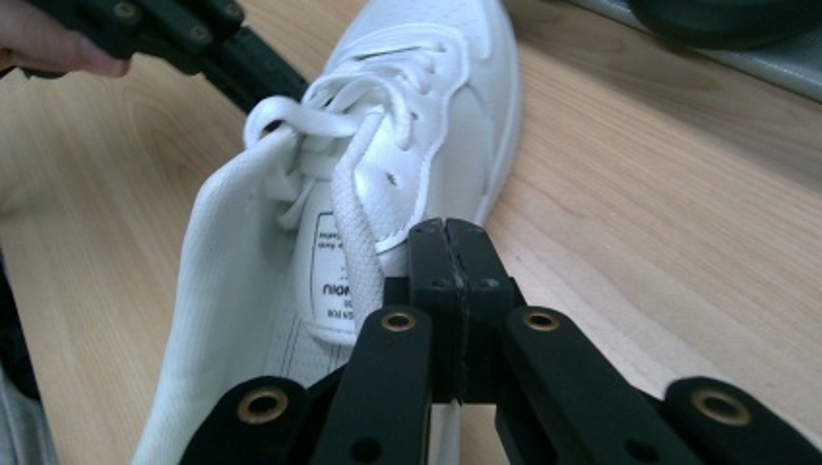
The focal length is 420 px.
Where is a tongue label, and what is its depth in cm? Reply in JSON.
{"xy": [330, 276], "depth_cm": 13.4}
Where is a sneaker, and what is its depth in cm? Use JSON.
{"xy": [384, 155], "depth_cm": 13.7}
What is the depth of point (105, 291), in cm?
24.1
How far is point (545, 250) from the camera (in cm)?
18.5
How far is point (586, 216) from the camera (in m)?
0.188
